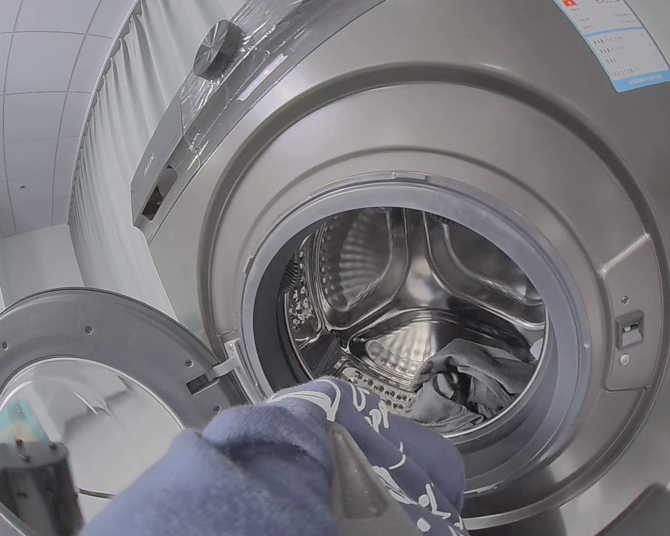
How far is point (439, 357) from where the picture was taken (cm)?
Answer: The z-distance from the camera to point (439, 357) is 31.0 cm.
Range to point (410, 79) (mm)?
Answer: Point (410, 79) sits 136 mm from the camera.
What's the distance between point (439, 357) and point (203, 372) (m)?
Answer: The Euclidean distance from point (439, 357) to point (203, 372) measures 0.302 m.
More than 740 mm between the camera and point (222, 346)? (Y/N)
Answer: N.
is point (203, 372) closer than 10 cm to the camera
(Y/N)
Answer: N.
